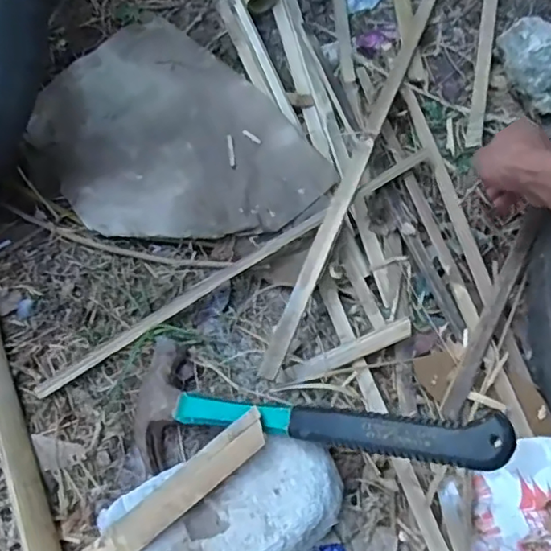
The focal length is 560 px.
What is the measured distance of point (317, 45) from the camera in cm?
74.3

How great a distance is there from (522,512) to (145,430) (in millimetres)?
349

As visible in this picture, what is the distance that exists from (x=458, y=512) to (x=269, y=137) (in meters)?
0.456

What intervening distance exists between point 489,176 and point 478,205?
0.462 feet

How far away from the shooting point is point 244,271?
0.628 meters

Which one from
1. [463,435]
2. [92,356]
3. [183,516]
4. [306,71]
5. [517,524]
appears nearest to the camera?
[463,435]

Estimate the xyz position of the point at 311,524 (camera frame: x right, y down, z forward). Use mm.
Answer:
(29, 202, 456)

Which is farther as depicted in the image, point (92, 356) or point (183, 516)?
point (92, 356)

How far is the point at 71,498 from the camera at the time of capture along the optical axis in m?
0.517

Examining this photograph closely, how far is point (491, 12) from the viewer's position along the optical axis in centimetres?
73.5

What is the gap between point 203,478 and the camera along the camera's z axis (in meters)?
0.448

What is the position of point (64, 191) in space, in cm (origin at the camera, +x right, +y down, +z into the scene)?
(-25.9, -10.3, 69.5)

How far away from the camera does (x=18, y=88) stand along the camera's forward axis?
0.579 metres

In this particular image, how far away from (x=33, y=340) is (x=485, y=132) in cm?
57.6

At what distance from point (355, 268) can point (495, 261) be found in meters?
0.168

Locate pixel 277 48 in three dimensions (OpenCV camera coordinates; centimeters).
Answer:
(0.3, -30.9, 76.4)

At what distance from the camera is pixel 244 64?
745 millimetres

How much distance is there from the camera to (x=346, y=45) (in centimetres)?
75.3

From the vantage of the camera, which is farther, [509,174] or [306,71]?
[306,71]

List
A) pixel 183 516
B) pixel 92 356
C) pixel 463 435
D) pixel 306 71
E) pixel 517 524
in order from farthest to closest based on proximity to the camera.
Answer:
pixel 306 71
pixel 92 356
pixel 517 524
pixel 183 516
pixel 463 435

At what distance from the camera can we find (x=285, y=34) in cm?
76.0

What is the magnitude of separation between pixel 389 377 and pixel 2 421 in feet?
1.238

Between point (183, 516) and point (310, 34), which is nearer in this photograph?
point (183, 516)
